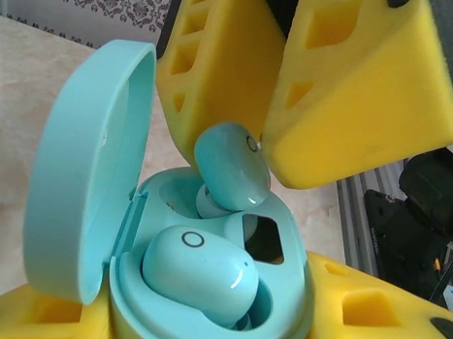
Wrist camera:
Give me a length estimate for the earbud at <193, 267>.
About 2.0 cm.
Width across the earbud at <193, 267>, please.
About 1.3 cm.
What depth does the camera see the earbud at <193, 267> at?
About 6.3 cm.
The light blue charging case at <83, 241> is how far from the earbud at <193, 267>?
About 1.8 cm.
